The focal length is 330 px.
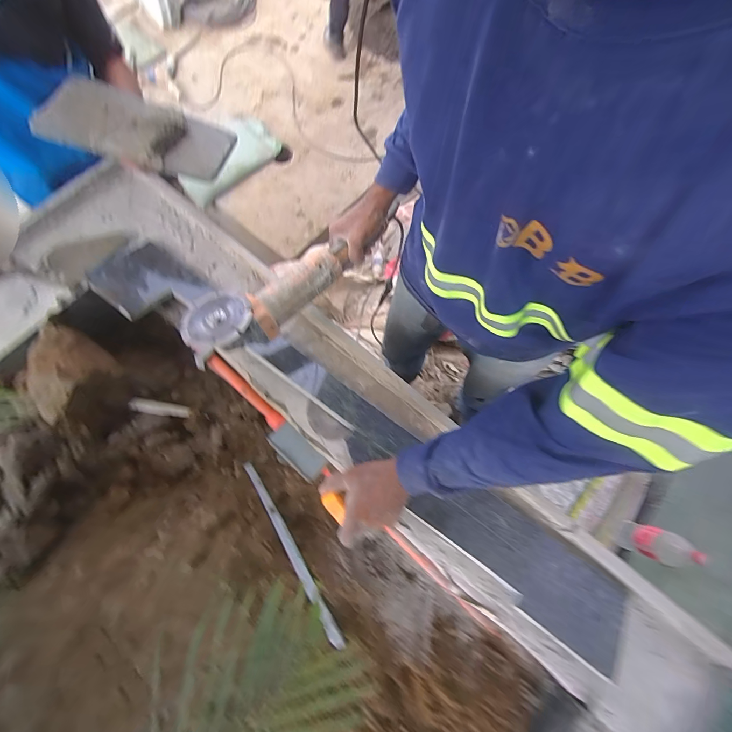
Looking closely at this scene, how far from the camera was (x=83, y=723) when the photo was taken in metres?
0.413

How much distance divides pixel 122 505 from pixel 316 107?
2.319m

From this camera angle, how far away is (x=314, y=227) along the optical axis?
184.1 centimetres

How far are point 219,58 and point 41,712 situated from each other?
9.545 ft

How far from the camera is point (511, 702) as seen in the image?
55.1cm

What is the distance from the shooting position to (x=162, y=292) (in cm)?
65.2

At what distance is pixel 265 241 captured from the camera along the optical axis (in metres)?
1.816

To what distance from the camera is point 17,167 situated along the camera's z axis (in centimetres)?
63.6

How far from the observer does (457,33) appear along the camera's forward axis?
0.188 metres

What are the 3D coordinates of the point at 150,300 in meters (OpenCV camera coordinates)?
(-0.420, -0.128, 0.638)

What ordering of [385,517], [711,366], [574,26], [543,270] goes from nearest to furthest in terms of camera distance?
[574,26], [711,366], [543,270], [385,517]

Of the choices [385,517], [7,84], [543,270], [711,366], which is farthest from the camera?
[7,84]

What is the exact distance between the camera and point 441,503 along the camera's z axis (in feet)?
1.746

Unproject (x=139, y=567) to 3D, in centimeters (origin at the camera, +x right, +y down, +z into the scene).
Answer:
(-38.4, 34.0, 55.4)

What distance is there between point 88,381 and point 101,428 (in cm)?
9.8

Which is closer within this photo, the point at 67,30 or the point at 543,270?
the point at 543,270

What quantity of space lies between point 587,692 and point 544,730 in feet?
0.322

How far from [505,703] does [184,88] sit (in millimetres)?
2954

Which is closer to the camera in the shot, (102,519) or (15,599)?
(15,599)

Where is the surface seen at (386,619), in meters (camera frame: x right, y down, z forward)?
(0.038, 0.467, 0.603)

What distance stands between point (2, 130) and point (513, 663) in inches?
52.22

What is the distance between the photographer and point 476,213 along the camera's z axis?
0.848 feet
